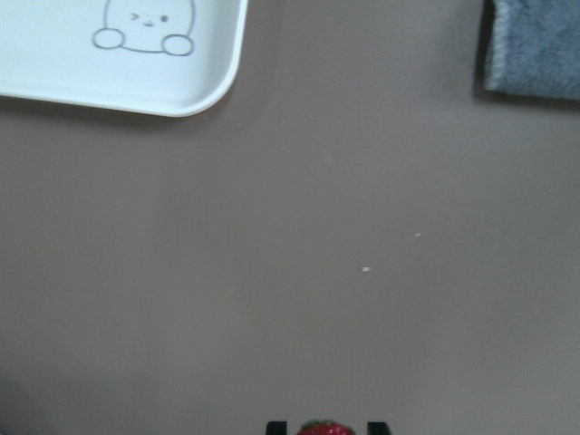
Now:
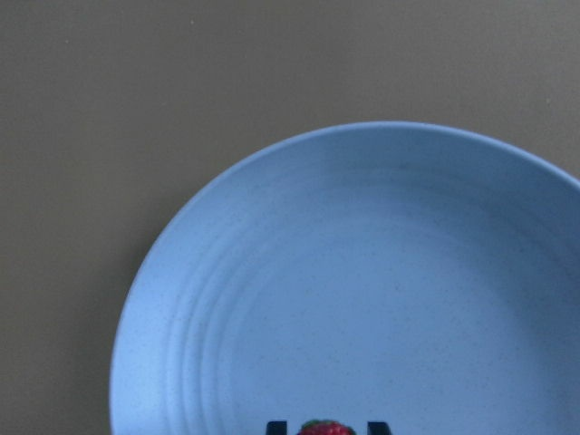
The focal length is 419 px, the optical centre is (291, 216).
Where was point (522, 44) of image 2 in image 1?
[63, 323]
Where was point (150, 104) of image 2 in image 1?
out of view
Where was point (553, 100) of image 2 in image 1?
[74, 371]
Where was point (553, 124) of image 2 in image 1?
[71, 389]
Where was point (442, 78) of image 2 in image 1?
[9, 334]
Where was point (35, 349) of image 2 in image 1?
out of view
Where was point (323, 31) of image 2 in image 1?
out of view
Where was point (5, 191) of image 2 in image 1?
out of view
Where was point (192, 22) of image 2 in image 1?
out of view
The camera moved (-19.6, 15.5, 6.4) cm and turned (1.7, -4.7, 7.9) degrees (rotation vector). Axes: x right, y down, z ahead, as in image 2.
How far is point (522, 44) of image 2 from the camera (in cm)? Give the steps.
In image 1: (63, 323)
Lens distortion: small
Corrected for the turn = (63, 323) rotated by (-1.7, 4.7, -7.9) degrees = (121, 359)
Parallax in x = 121 − 522 = -401 px
Pixels from centre = 121 − 291 = -170 px
Depth = (focal length × move right − pixels from centre × move ahead) ÷ parallax = (419 × (-19.6) − (-170) × 6.4) ÷ (-401) = (-8212.4 − (-1088)) ÷ (-401) = -7124.4 ÷ (-401) = 17.8 cm
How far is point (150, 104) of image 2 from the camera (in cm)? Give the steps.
In image 1: out of view, so can't triangulate
Estimated depth ≈ 21.5 cm
